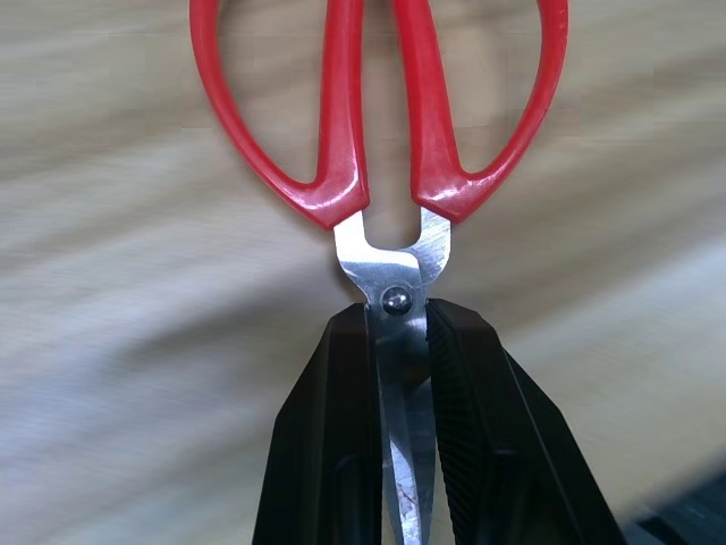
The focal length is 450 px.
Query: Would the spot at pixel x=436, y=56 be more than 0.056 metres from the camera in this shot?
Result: Yes.
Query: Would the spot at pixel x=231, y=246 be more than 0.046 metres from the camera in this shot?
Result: Yes.
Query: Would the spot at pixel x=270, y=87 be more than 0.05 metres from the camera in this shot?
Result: Yes.
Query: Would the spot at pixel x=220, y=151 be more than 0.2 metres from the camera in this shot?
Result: No.
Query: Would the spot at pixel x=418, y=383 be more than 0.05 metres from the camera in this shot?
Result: Yes.
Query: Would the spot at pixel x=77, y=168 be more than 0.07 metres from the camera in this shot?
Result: Yes.
